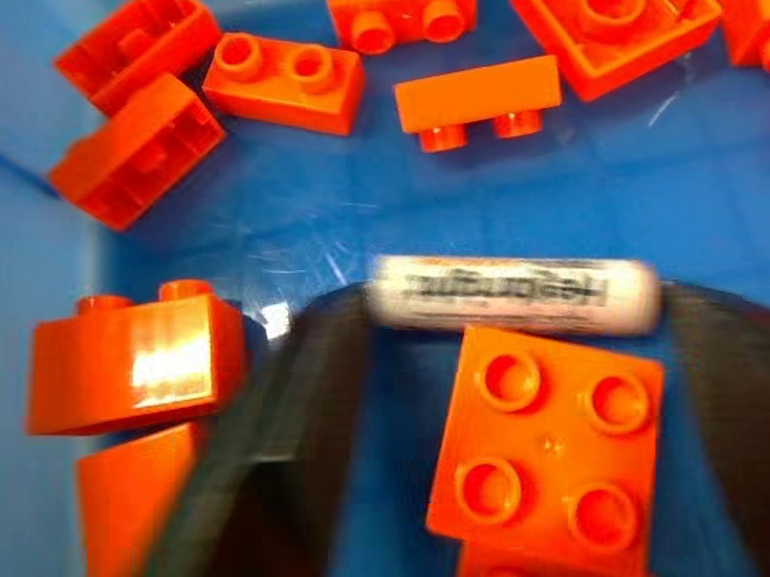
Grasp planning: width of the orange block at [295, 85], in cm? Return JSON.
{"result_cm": 1.8}
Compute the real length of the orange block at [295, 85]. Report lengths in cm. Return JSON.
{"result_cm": 3.4}
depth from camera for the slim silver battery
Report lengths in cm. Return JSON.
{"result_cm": 9.6}
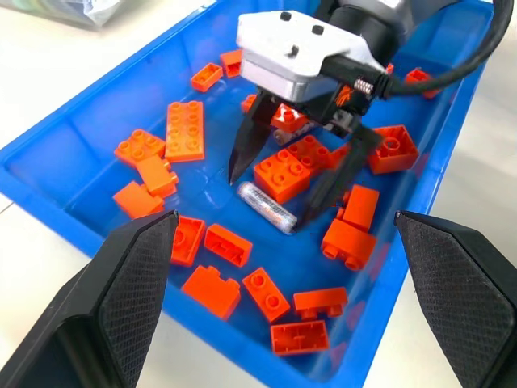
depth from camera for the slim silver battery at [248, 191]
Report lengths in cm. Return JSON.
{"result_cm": 22.5}
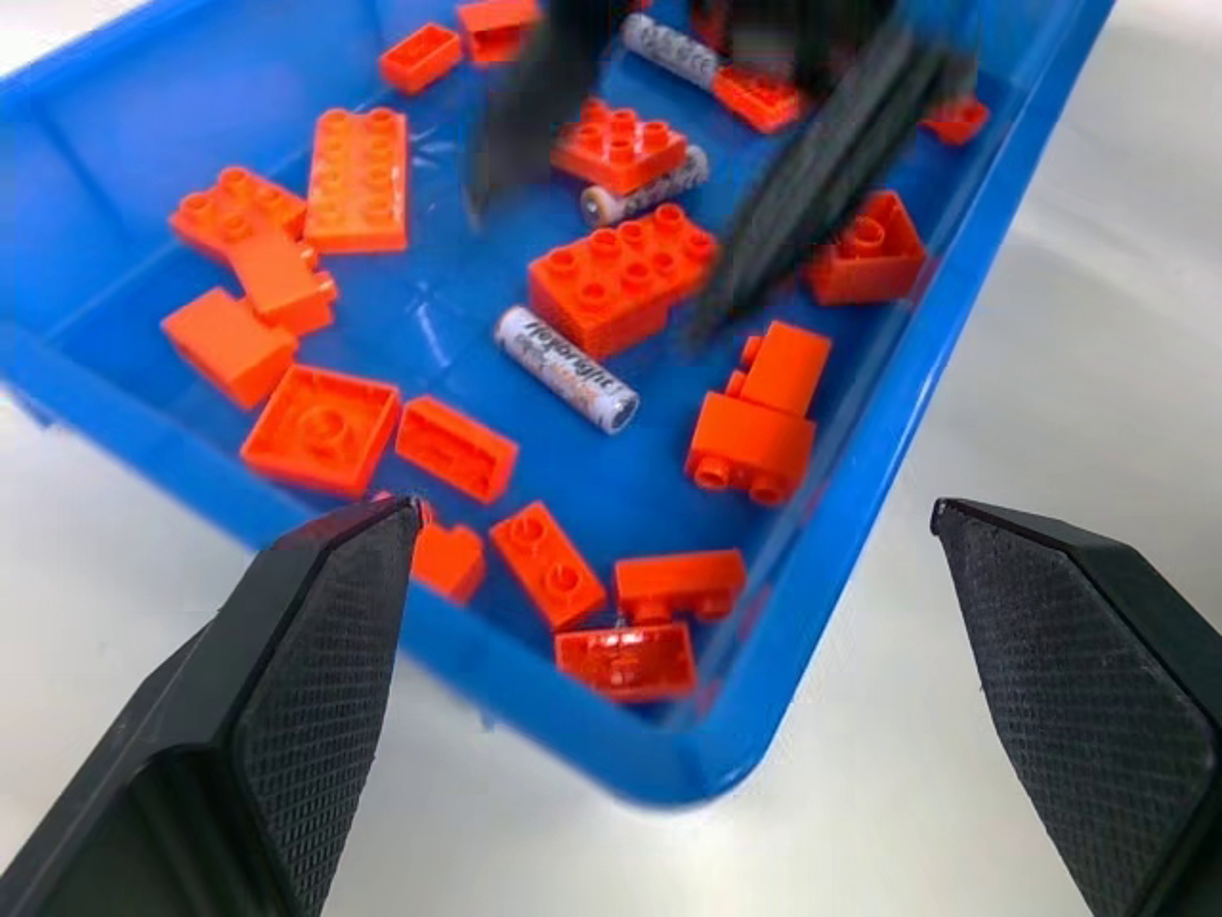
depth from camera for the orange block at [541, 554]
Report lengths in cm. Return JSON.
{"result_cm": 18.0}
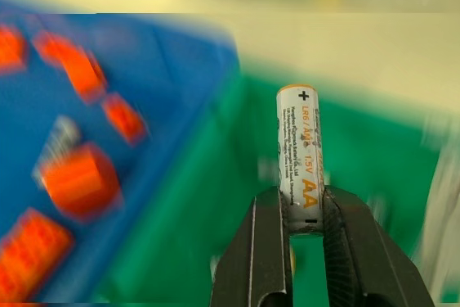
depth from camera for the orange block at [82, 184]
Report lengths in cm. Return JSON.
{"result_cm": 20.3}
